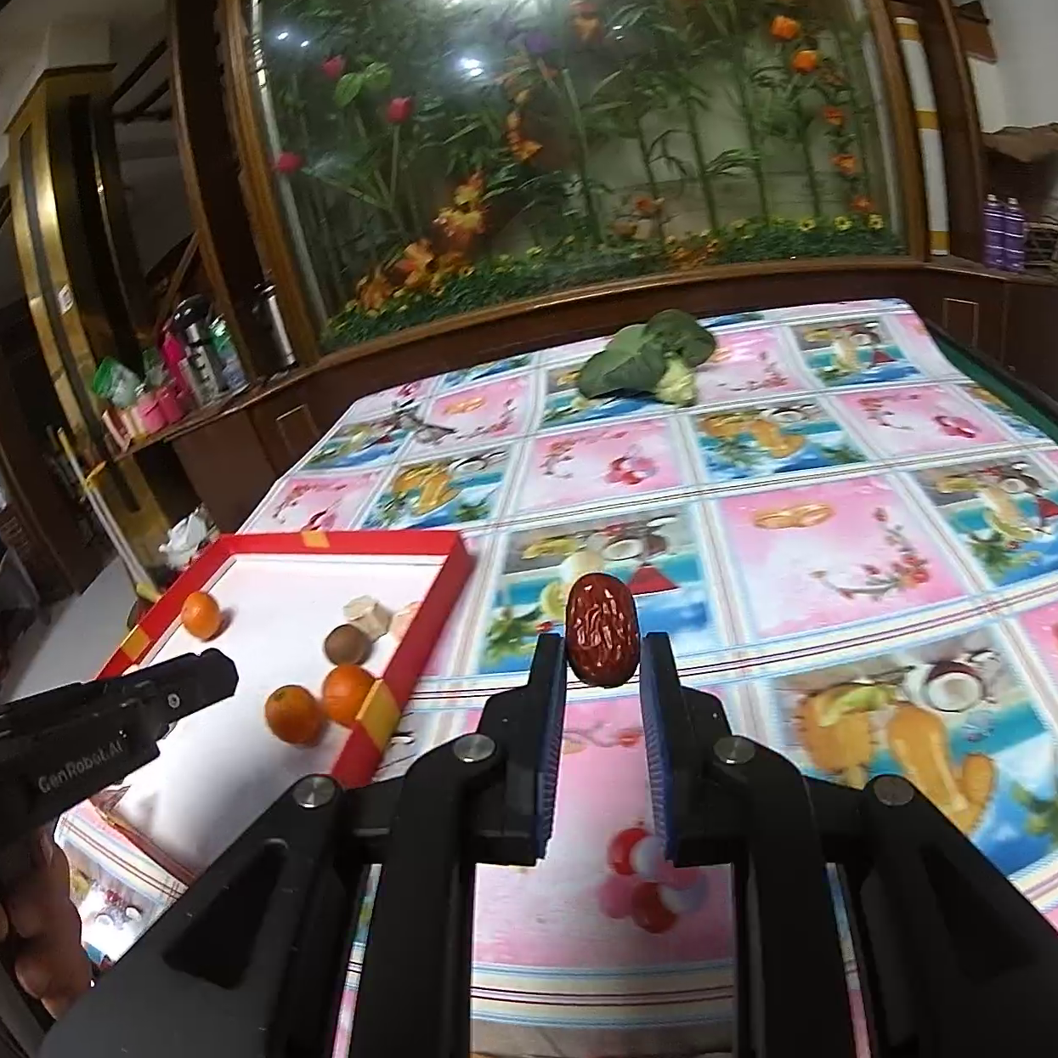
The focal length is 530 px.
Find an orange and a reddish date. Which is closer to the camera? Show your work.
Orange: pixel (295, 715), depth ≈ 20.9 cm
Reddish date: pixel (602, 612), depth ≈ 11.9 cm
Compare the depths: 11.9 < 20.9
Answer: reddish date
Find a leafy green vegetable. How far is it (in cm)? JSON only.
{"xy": [672, 328], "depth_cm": 47.3}
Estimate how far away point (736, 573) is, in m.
0.277
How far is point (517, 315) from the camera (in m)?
1.224
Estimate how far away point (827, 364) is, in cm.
49.3
